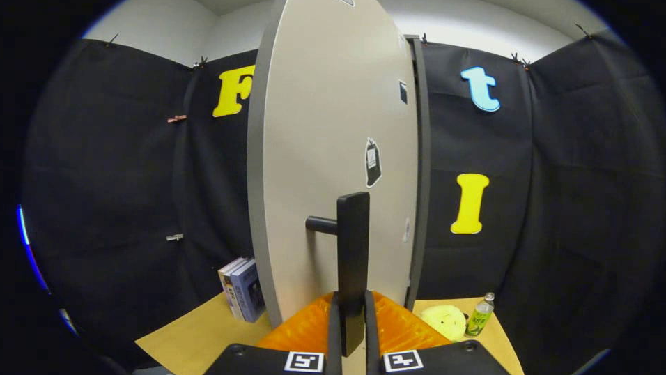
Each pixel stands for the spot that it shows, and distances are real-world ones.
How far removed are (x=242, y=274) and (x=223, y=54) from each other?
122.2cm

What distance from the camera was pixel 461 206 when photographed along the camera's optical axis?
79.7 cm

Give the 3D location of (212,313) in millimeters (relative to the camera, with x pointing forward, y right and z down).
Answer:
(629, -461, 516)

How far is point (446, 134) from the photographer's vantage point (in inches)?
30.63

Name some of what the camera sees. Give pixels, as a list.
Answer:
- wooden table [196,341]

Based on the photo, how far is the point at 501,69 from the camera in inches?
26.77

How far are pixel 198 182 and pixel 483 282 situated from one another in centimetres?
143.2

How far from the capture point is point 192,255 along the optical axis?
0.935m

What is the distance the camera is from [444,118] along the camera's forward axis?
2.532 feet

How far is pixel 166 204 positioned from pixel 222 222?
1.045 feet

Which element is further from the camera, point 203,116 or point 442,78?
point 203,116

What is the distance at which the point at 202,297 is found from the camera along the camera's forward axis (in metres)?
0.926

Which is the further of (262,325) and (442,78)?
(442,78)

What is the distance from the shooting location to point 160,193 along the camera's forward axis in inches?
33.81

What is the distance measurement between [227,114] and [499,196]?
49.30 inches

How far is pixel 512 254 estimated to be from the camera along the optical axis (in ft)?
2.467

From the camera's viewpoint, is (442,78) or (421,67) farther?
(442,78)

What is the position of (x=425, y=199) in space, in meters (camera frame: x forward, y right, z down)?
(0.376, 0.161, 0.022)
